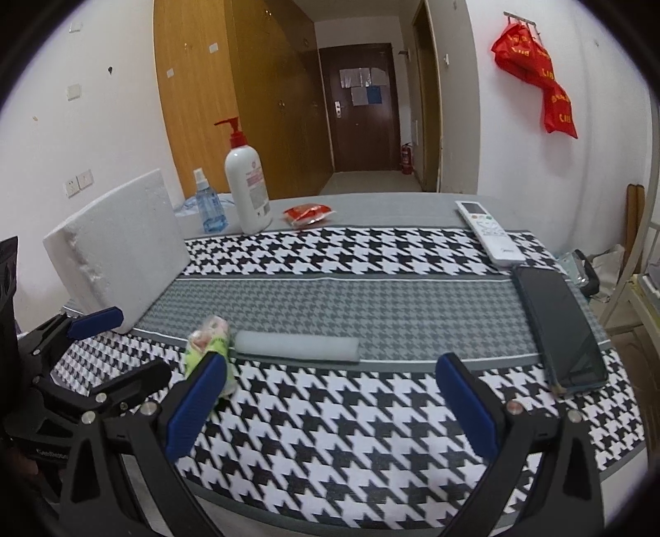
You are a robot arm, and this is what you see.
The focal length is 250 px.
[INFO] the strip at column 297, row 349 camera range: 19.7cm
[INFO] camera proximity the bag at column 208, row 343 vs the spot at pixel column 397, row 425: the spot at pixel column 397, row 425
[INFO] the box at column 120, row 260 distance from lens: 22.8cm
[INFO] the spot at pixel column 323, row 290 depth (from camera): 26.6cm
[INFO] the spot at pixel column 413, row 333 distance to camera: 20.6cm
